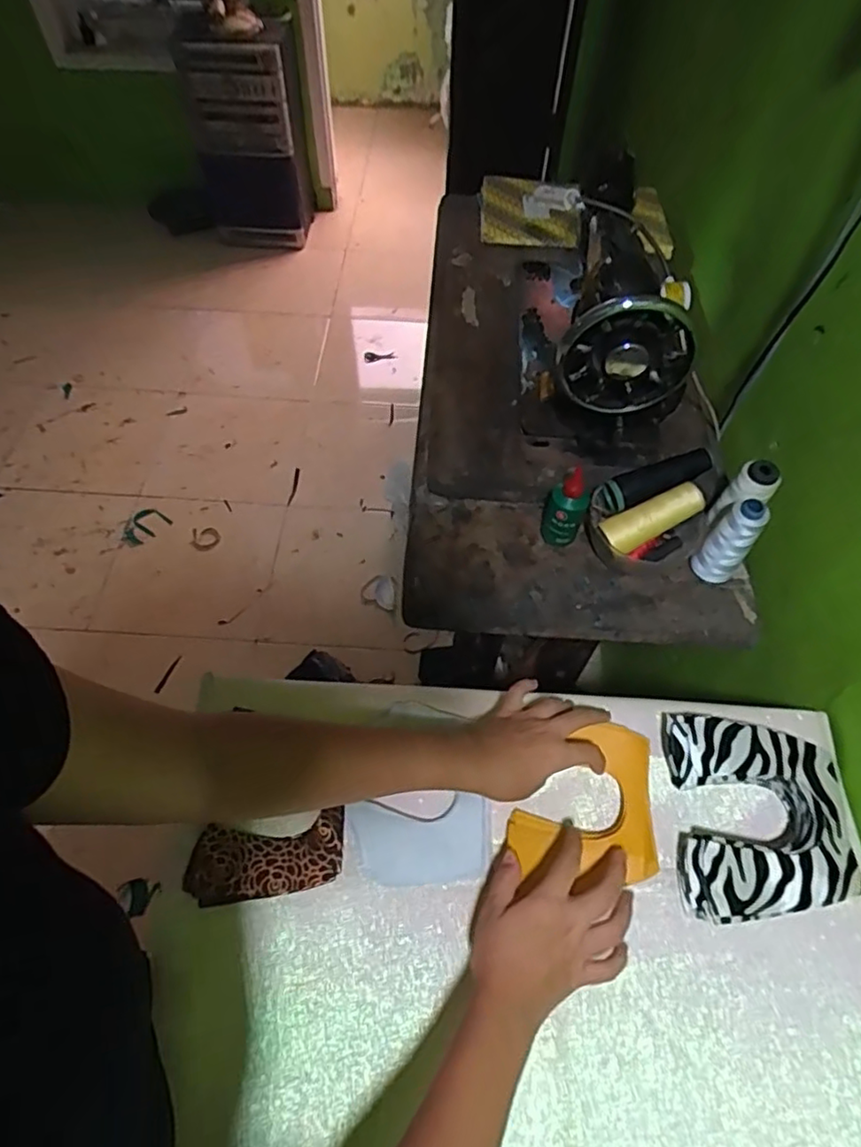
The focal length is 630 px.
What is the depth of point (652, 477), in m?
0.663
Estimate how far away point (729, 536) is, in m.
0.636
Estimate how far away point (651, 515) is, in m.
0.669
